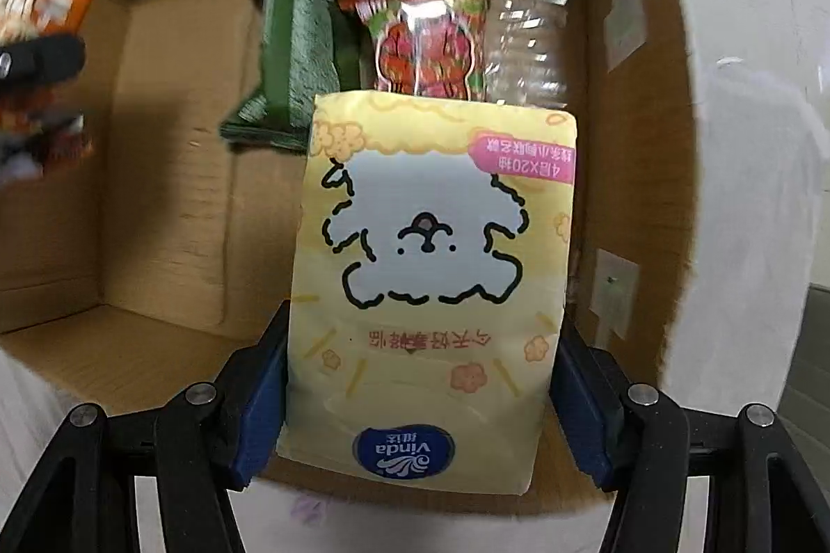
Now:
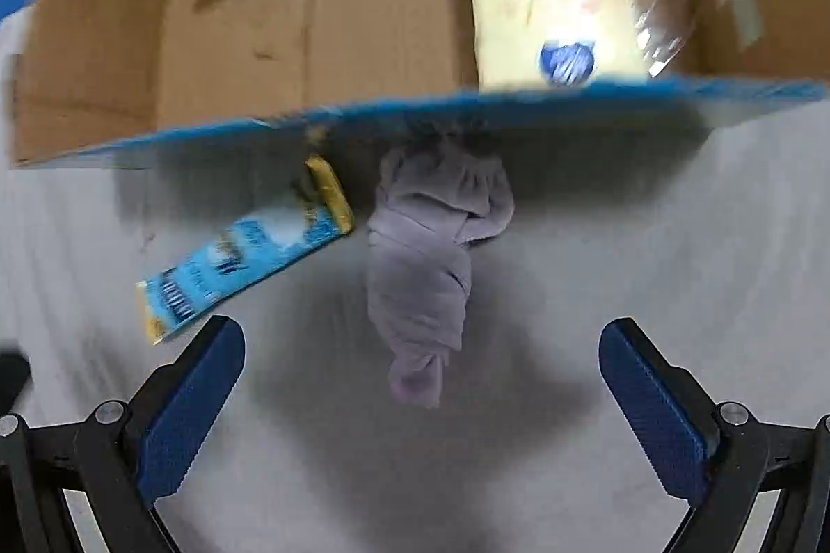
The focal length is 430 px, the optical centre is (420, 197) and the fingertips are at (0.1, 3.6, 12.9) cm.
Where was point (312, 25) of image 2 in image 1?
[231, 231]
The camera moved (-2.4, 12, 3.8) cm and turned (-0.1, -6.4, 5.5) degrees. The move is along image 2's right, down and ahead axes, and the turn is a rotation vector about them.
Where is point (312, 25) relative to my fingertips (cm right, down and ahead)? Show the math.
In image 1: (231, 231)
Lens distortion: too large to triangulate
Depth ≈ 21.1 cm
Right of the camera ≈ -5.7 cm
Down from the camera ≈ -9.2 cm
Offset = (right, down, depth) − fingertips = (-5.7, -9.2, 21.1) − (0.1, 3.6, 12.9) = (-5.8, -12.8, 8.2) cm
Between the fingers? no
